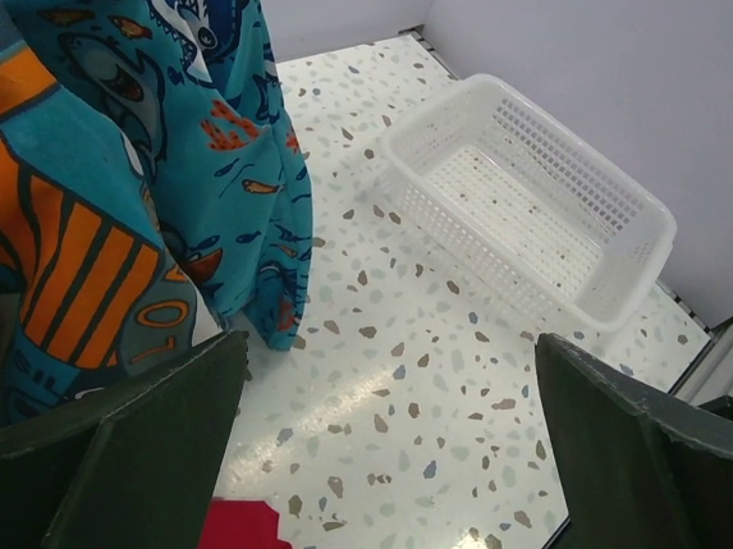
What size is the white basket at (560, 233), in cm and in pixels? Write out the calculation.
Actual size ≈ 35.7 cm
Edges: (407, 113), (644, 298)
Size in pixels = √((644 - 407)² + (298 - 113)²) = 301 px
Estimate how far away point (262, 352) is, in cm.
50.6
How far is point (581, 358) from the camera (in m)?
0.116
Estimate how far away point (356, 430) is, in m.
0.492
